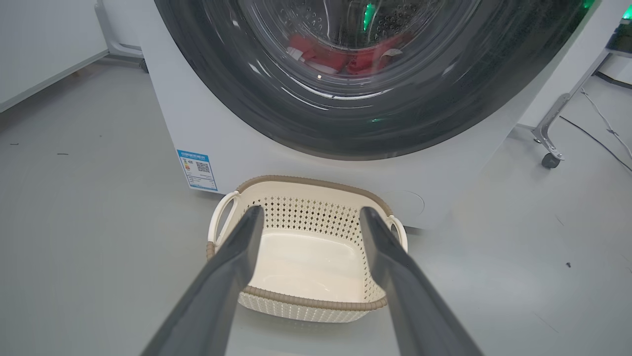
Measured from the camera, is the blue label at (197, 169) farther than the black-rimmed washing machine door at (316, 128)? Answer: Yes
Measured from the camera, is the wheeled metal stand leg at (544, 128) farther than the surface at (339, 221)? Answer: Yes
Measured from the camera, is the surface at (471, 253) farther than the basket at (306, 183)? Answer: Yes
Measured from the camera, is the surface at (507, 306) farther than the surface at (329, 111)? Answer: Yes
